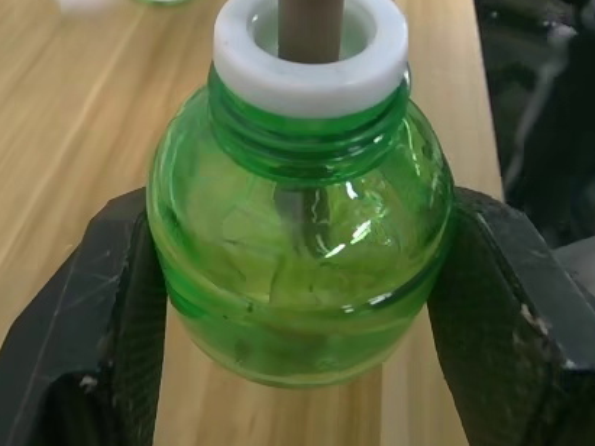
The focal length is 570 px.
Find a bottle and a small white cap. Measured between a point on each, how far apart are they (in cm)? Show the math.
Bottle: pixel (298, 193), depth ≈ 6.9 cm
Small white cap: pixel (309, 91), depth ≈ 6.0 cm
Offset in the image plane ≈ 1.1 cm
Depth offset = 6.9 - 6.0 = 0.9 cm
Total distance = √(offset in the image plane² + depth offset²) = √(1.1² + 0.9²) = 1.4 cm
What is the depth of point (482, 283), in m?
0.070
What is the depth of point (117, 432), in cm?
6.1
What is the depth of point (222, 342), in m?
0.079
